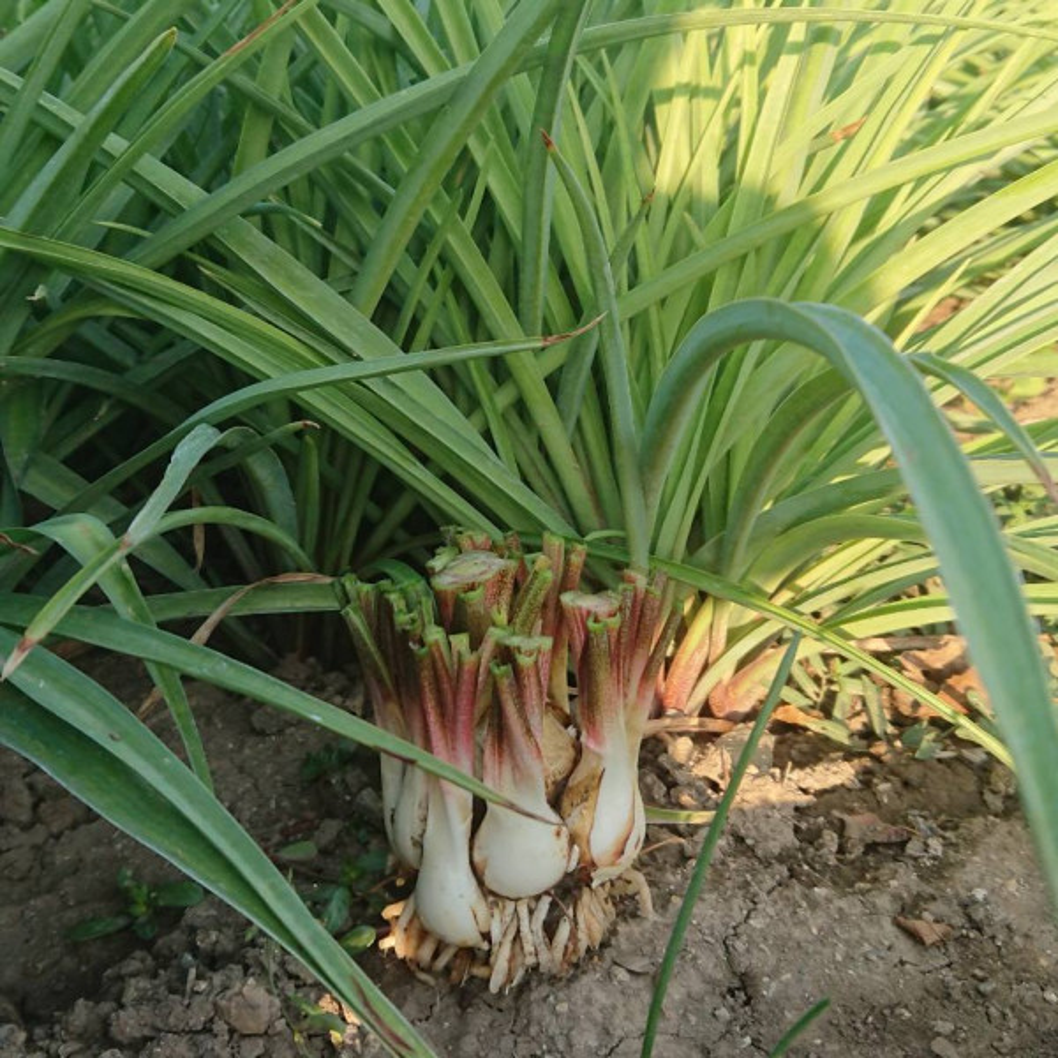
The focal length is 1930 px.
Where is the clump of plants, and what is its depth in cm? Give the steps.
Pixel: (515, 734)
Edge pixels: (508, 984), (512, 540)
Size in pixels = √((512 - 508)² + (984 - 540)²) = 444 px
Actual size ≈ 13.1 cm
Distance = focal length · actual size / size in pixels = 1930 · 13.1 / 444 = 56.9 cm
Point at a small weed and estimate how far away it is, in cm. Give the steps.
Pixel: (140, 907)
Edge pixels: (66, 935), (200, 886)
Size in pixels = √((200 - 66)² + (935 - 886)²) = 143 px
Actual size ≈ 4.4 cm
Distance = focal length · actual size / size in pixels = 1930 · 4.4 / 143 = 59.4 cm
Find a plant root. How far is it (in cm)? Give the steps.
Pixel: (517, 935)
Edge pixels: (383, 949), (651, 907)
Size in pixels = √((651 - 383)² + (949 - 907)²) = 271 px
Actual size ≈ 8.2 cm
Distance = focal length · actual size / size in pixels = 1930 · 8.2 / 271 = 58.4 cm
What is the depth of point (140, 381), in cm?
64.0
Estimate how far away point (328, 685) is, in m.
0.680
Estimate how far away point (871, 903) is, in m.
0.616
